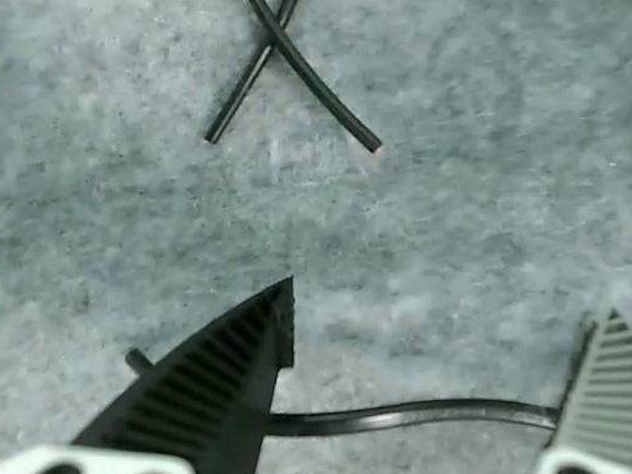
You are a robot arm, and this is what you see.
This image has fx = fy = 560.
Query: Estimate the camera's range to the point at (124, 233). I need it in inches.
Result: ~5.6 in
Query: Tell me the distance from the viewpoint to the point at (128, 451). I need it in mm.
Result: ~82 mm
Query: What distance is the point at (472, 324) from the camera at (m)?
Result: ~0.139 m
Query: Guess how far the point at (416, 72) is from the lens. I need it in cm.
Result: ~12.9 cm
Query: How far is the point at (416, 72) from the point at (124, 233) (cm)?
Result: ~8.2 cm
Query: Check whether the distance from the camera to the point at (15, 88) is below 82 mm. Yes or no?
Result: No
